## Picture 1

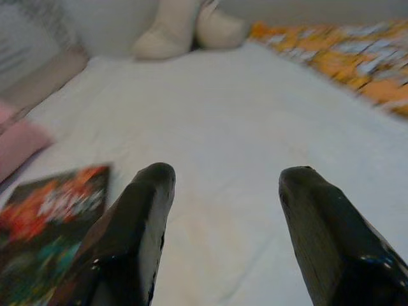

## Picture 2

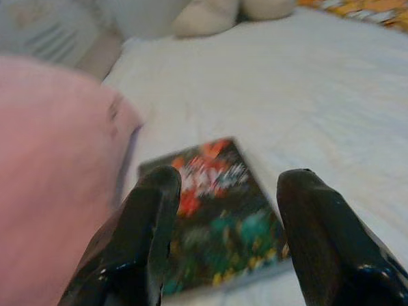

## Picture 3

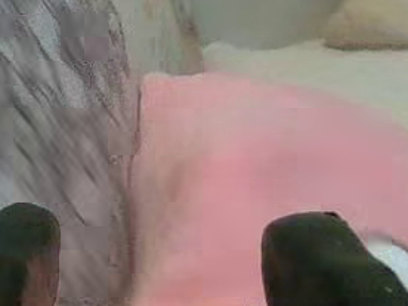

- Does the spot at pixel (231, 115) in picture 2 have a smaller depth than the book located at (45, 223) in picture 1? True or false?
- False
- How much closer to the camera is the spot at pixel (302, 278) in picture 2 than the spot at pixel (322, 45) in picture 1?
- 34.9 inches
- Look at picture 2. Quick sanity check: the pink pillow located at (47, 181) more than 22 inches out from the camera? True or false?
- False
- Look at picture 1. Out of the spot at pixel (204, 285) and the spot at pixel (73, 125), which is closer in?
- The spot at pixel (204, 285)
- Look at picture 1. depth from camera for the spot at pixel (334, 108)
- 20.9 inches
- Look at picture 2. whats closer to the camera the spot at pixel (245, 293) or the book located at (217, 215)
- The spot at pixel (245, 293)
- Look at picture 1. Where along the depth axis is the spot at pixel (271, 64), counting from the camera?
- 33.2 inches
